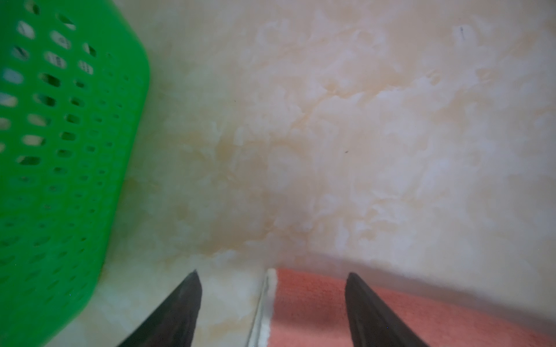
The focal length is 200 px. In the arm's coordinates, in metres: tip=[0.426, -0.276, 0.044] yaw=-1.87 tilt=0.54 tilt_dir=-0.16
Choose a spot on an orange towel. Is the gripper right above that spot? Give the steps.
Orange towel: pixel (302, 313)
Where the gripper would land: (273, 259)
Error right in the picture ~ 0.018 m
Error up in the picture ~ -0.027 m
Picture right, in the arm's axes = (cos(yaw), sin(yaw)) = (cos(-1.87), sin(-1.87)) = (-0.295, -0.956)
Picture up, in the arm's axes = (-sin(yaw), cos(yaw)) = (0.956, -0.295)
Move = error right * picture right + error up * picture up = 0.018 * (-0.295, -0.956) + (-0.027) * (0.956, -0.295) = (-0.031, -0.009) m
New position = tip + move = (0.426, -0.276) + (-0.031, -0.009) = (0.395, -0.285) m
Distance to move = sqrt((-0.031)**2 + (-0.009)**2) = 0.032 m
Lined up (within 0.02 m)? 0.032 >= 0.02, so no
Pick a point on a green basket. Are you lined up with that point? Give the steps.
Green basket: pixel (74, 64)
Where the gripper would land: (273, 259)
Error right in the picture ~ -0.078 m
Error up in the picture ~ 0.092 m
Picture right, in the arm's axes = (cos(yaw), sin(yaw)) = (cos(-1.87), sin(-1.87)) = (-0.295, -0.956)
Picture up, in the arm's axes = (-sin(yaw), cos(yaw)) = (0.956, -0.295)
Move = error right * picture right + error up * picture up = -0.078 * (-0.295, -0.956) + 0.092 * (0.956, -0.295) = (0.111, 0.047) m
New position = tip + move = (0.426, -0.276) + (0.111, 0.047) = (0.537, -0.229) m
Distance to move = sqrt(0.111**2 + 0.047**2) = 0.121 m
Lined up (within 0.02 m)? 0.121 >= 0.02, so no
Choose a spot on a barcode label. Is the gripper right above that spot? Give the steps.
Barcode label: pixel (53, 58)
Where the gripper would land: (273, 259)
Error right in the picture ~ -0.077 m
Error up in the picture ~ 0.089 m
Picture right, in the arm's axes = (cos(yaw), sin(yaw)) = (cos(-1.87), sin(-1.87)) = (-0.295, -0.956)
Picture up, in the arm's axes = (-sin(yaw), cos(yaw)) = (0.956, -0.295)
Move = error right * picture right + error up * picture up = -0.077 * (-0.295, -0.956) + 0.089 * (0.956, -0.295) = (0.108, 0.047) m
New position = tip + move = (0.426, -0.276) + (0.108, 0.047) = (0.534, -0.229) m
Distance to move = sqrt(0.108**2 + 0.047**2) = 0.118 m
Lined up (within 0.02 m)? 0.118 >= 0.02, so no
